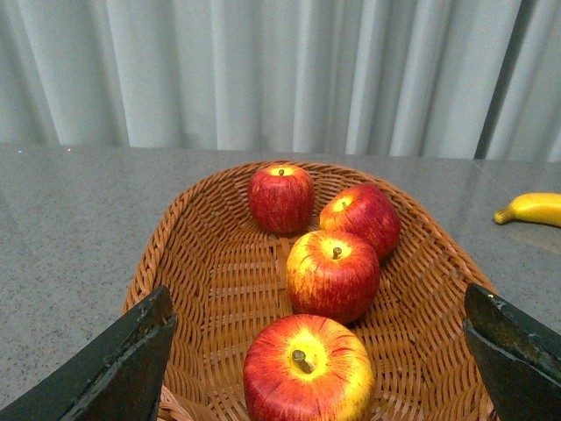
### Distance from the jaw tips to the apple basket at column 220, row 281 along the approach axis, in centimetres? Roughly is fine. Leave out the unit.
17

### Estimate how far the tilted apple at column 361, row 217 sits to the left or right of the gripper tips. Report lengths in centimetres. Roughly is fine. Leave out the unit. Use signs: + is right.
6

### What depth would a depth sensor at the camera report for the tilted apple at column 361, row 217, in centimetres? Roughly is fine. Leave out the unit.
29

### Would you say the apple basket at column 220, row 281 is left or right of the gripper?
left

